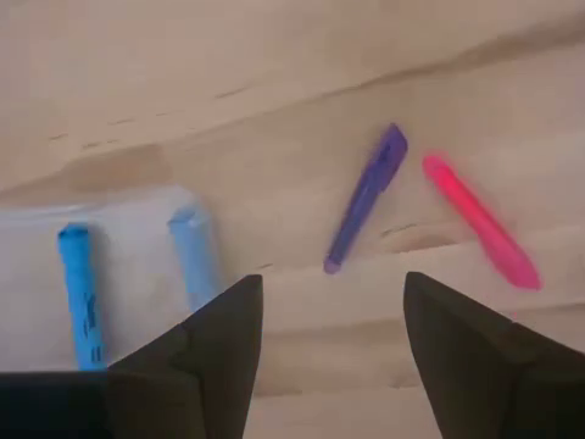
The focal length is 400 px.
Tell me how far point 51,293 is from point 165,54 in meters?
0.202

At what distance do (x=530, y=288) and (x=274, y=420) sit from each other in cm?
19.6

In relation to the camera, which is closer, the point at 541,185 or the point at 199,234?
the point at 541,185

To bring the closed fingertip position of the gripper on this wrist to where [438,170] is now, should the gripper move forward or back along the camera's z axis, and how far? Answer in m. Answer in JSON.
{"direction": "forward", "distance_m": 0.088}

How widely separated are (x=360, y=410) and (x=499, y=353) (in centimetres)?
22.8

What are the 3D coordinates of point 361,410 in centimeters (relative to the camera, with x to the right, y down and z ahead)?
(4.7, 12.9, 26.5)

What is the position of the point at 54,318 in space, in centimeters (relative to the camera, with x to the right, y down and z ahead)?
(-18.6, 7.8, 30.8)

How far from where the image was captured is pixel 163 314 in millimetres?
276

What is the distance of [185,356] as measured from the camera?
61 millimetres

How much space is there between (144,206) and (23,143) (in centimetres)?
9.3

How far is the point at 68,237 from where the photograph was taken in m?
0.245

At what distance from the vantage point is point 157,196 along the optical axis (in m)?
0.245

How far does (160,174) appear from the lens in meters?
0.241

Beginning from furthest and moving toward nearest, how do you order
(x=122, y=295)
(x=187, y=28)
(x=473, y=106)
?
(x=122, y=295)
(x=187, y=28)
(x=473, y=106)

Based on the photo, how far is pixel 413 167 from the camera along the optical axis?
0.667ft

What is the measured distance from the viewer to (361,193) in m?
0.211

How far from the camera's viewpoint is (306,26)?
19.3cm

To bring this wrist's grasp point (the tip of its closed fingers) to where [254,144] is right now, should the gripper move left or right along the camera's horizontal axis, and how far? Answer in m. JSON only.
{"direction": "left", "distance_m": 0.034}

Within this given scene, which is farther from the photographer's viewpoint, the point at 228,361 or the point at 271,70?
the point at 271,70

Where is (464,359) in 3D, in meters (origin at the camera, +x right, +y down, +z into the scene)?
(0.033, 0.027, 0.074)

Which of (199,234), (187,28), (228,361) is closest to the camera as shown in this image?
(228,361)

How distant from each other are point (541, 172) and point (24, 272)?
1.138 ft

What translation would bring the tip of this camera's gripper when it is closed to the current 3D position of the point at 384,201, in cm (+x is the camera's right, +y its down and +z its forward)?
(3.7, -2.9, 10.4)

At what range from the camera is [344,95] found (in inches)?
7.86

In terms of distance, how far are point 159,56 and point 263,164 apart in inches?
3.21

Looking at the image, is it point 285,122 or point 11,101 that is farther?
point 11,101

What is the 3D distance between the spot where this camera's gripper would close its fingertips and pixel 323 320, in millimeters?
146
